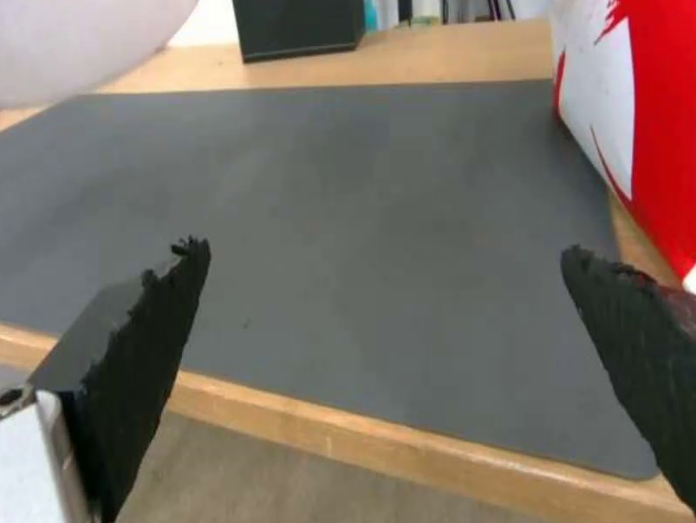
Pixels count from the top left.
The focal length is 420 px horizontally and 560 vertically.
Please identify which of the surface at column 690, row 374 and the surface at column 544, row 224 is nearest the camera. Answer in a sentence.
The nearer one is the surface at column 690, row 374.
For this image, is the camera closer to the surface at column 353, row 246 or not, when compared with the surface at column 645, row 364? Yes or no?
no
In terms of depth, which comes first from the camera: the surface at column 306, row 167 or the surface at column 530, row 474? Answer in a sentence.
The surface at column 530, row 474 is closer.
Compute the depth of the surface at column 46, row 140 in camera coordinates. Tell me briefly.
Close to 22.2 in.
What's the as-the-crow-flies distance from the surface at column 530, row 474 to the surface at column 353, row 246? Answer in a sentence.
My estimate is 6.3 in.
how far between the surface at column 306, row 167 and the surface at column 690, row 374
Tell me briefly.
13.5 in
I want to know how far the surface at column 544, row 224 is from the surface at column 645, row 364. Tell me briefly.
Roughly 8.3 in in a straight line.
